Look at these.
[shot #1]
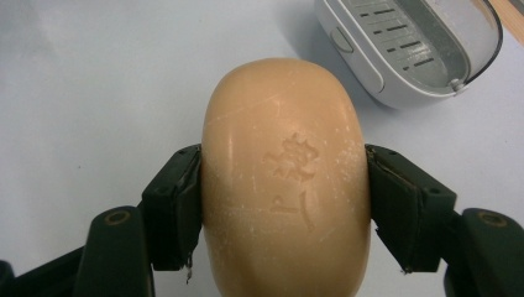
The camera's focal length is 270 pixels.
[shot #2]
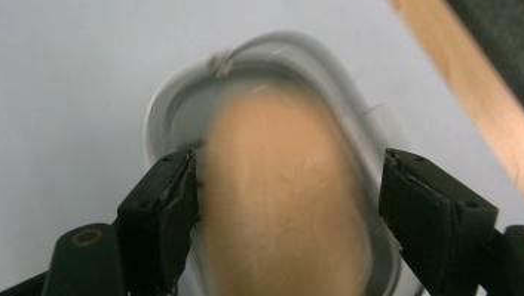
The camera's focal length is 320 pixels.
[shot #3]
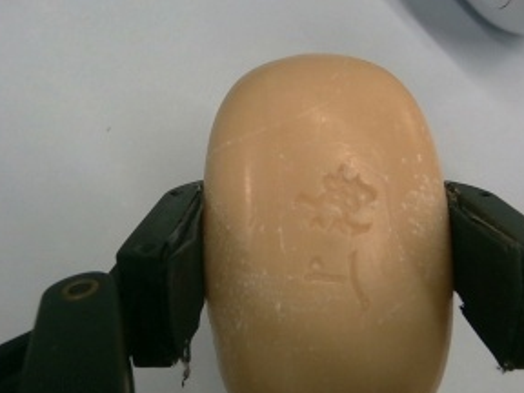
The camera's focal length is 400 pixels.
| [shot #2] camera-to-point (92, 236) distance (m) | 0.065 |
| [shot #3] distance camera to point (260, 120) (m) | 0.083 |
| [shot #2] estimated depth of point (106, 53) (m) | 0.186 |
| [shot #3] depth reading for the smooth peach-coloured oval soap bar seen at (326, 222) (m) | 0.076 |
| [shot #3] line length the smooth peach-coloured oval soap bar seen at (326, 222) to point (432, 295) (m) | 0.026 |
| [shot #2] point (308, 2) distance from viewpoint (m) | 0.216 |
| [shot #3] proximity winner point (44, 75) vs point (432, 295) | point (432, 295) |
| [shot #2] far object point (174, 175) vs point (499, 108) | point (499, 108) |
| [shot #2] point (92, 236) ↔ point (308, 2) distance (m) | 0.201 |
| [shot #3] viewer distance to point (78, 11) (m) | 0.212 |
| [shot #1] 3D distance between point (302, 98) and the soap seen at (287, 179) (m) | 0.026 |
